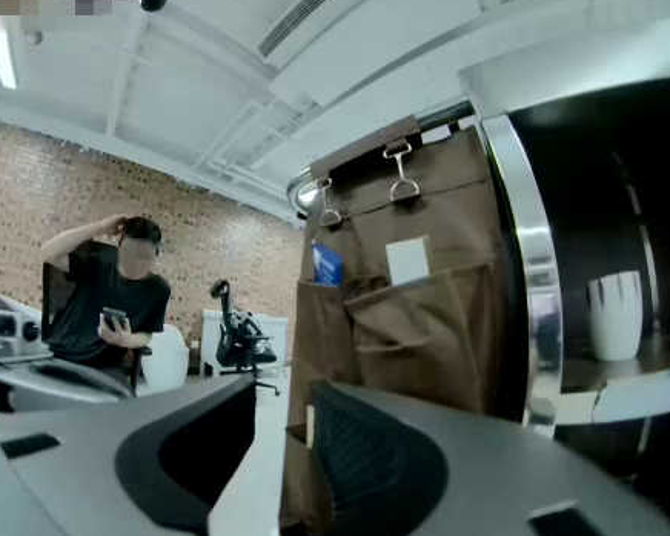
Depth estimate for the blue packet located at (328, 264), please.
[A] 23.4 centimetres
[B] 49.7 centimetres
A
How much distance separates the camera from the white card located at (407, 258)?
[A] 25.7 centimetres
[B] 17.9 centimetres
B
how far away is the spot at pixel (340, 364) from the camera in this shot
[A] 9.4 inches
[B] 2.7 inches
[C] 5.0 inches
A
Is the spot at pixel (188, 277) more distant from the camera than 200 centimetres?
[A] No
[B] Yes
B
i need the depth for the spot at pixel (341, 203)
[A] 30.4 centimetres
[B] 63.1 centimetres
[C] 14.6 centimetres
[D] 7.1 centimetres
A
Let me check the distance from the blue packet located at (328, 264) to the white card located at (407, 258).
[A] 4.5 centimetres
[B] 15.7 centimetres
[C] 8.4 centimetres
C
